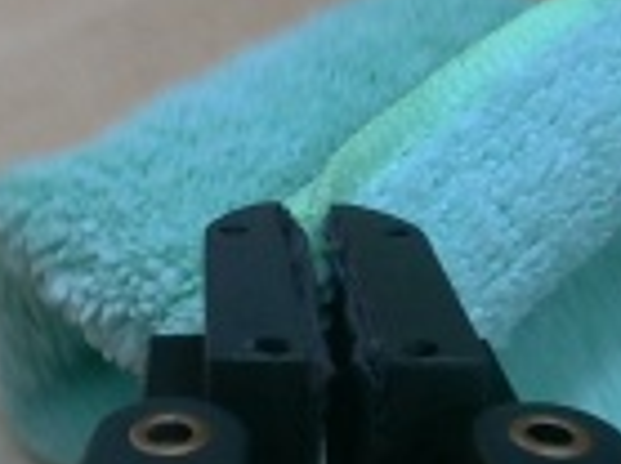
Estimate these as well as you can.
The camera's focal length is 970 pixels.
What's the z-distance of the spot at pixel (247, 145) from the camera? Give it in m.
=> 0.161
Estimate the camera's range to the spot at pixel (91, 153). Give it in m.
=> 0.144
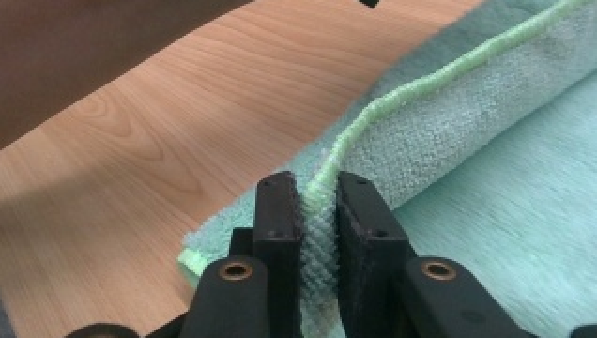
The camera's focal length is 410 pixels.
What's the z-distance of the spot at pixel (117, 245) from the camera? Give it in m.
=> 0.187
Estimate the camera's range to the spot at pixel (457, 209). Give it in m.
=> 0.164
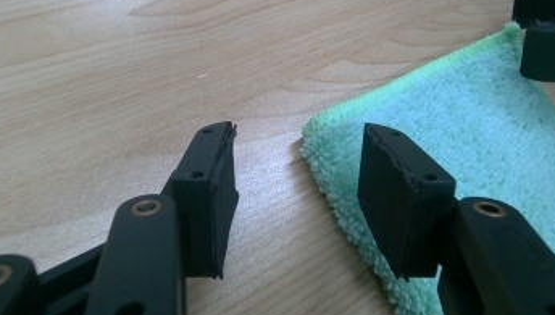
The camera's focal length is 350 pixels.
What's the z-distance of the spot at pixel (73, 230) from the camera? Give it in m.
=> 0.098
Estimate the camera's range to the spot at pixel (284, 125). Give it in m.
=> 0.130
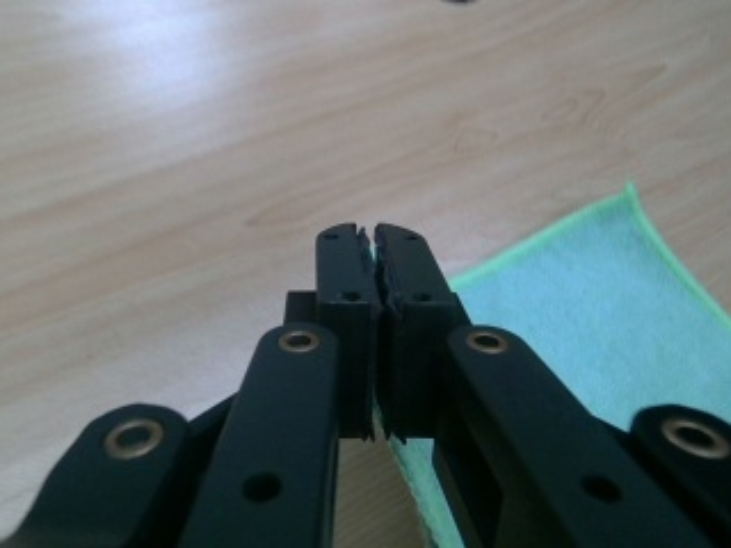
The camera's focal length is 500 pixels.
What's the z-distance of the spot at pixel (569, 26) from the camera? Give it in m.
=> 0.365
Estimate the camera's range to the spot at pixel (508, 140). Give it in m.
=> 0.290
